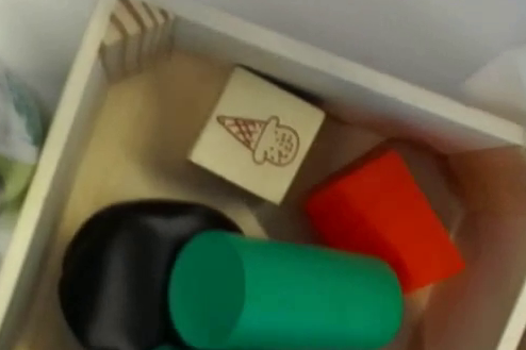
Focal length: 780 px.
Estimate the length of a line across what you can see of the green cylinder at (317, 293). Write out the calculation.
Physical size: about 6.8 cm
Endpoints: (168, 290), (401, 296)
Size in pixels = sqrt((401 - 168)^2 + (296 - 290)^2) = 233 px
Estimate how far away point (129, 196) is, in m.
0.256
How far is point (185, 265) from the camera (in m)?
0.210
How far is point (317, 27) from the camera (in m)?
0.255
